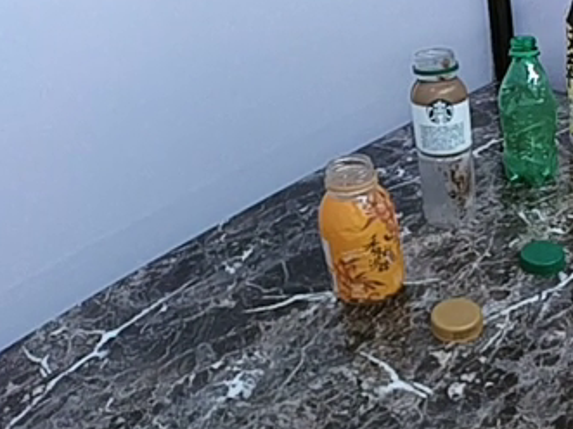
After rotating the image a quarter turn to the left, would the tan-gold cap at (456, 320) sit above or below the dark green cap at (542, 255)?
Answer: below
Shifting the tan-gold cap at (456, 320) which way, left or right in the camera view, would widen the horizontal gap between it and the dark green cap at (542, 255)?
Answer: left
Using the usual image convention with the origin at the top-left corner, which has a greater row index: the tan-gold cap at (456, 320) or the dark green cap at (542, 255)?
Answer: the tan-gold cap
